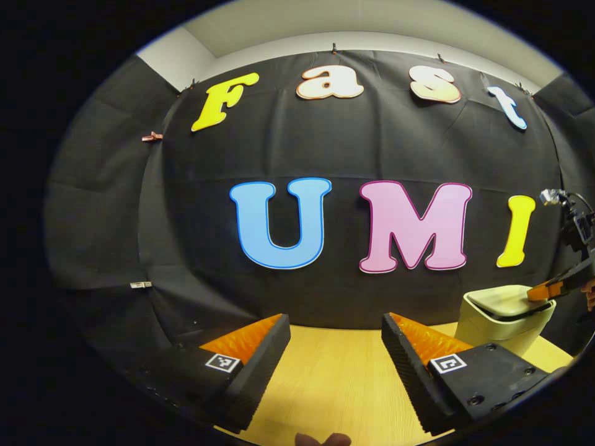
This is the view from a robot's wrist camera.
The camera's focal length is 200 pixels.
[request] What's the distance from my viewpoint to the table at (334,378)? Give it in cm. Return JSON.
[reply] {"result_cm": 38.5}
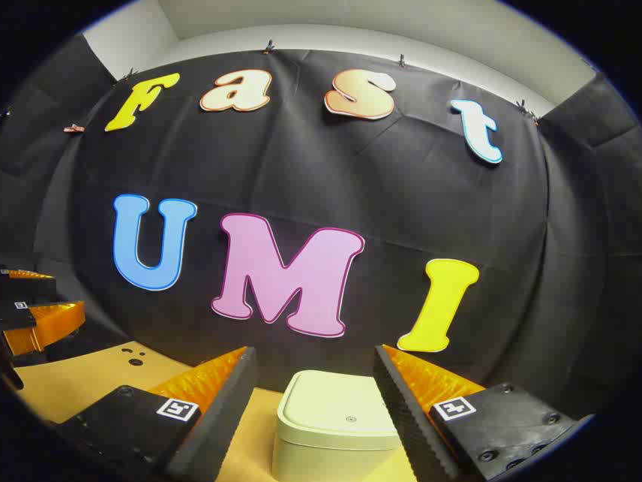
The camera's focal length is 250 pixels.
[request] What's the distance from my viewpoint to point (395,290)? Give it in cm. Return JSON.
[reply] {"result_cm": 54.3}
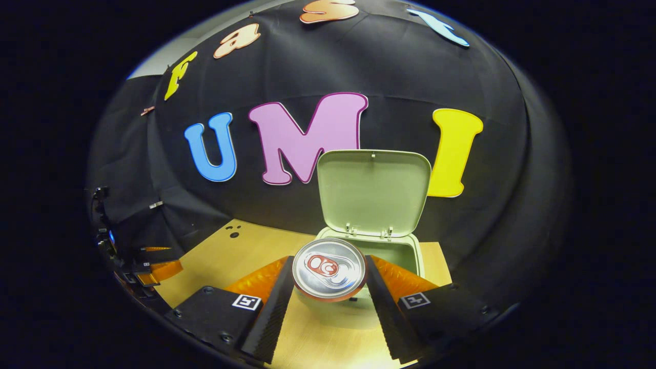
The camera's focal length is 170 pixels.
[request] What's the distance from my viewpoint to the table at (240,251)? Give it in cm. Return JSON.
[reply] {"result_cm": 59.0}
